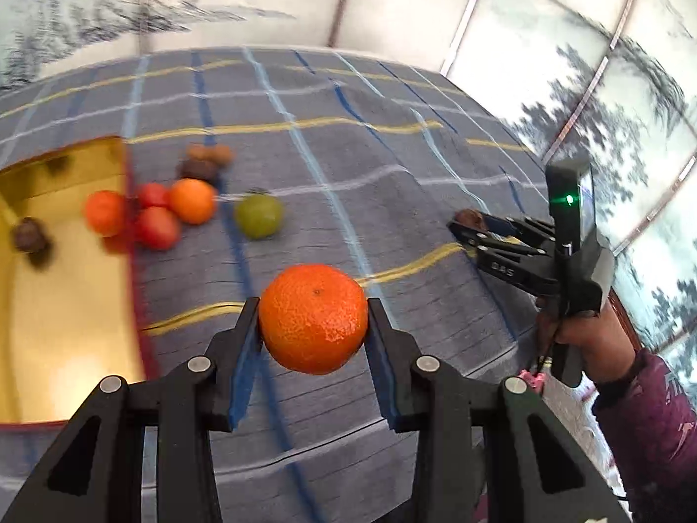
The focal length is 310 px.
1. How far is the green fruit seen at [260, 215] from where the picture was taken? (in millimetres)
Depth: 236 millimetres.
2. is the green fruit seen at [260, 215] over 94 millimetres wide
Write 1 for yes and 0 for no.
0
